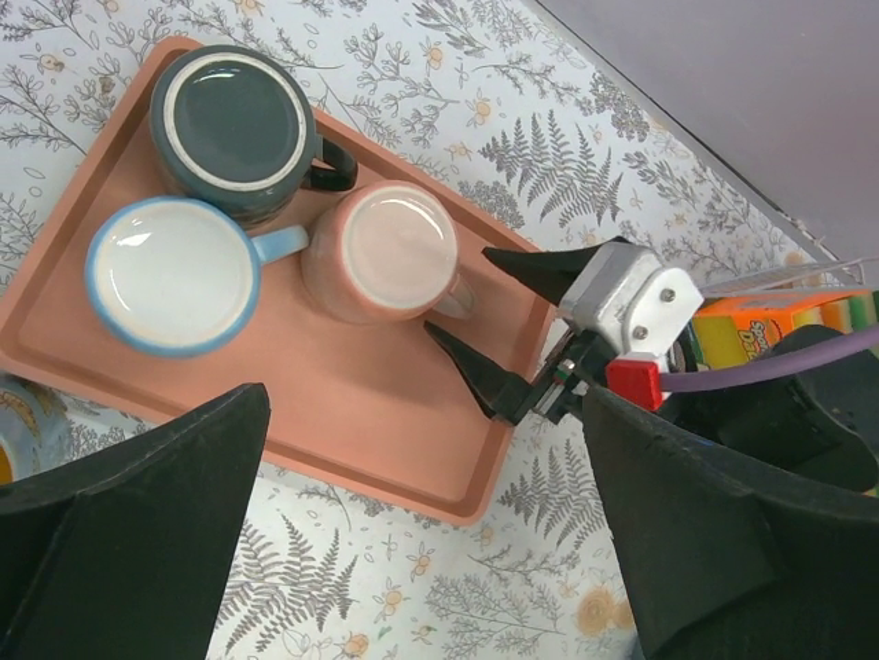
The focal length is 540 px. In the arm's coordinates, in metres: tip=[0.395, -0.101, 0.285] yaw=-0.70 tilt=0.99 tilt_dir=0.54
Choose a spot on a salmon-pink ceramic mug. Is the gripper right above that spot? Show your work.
Salmon-pink ceramic mug: pixel (379, 260)
Spot straight below the gripper: (267, 372)
Gap right in the image ≈ 0.045 m
Gap up in the image ≈ 0.066 m
Image right, in the arm's axes = (cos(yaw), sin(yaw)) = (cos(-0.70), sin(-0.70)) = (0.765, -0.644)
Image up, in the arm's axes = (-sin(yaw), cos(yaw)) = (0.644, 0.765)
Move = gap right × image right + gap up × image up = 0.045 × (0.765, -0.644) + 0.066 × (0.644, 0.765) = (0.077, 0.022) m
Goal = tip + move = (0.395, -0.101) + (0.077, 0.022) = (0.472, -0.079) m
Length of the move = √(0.077² + 0.022²) = 0.080 m
Lined up (within 0.02 m)? 0.080 ≥ 0.02, so no
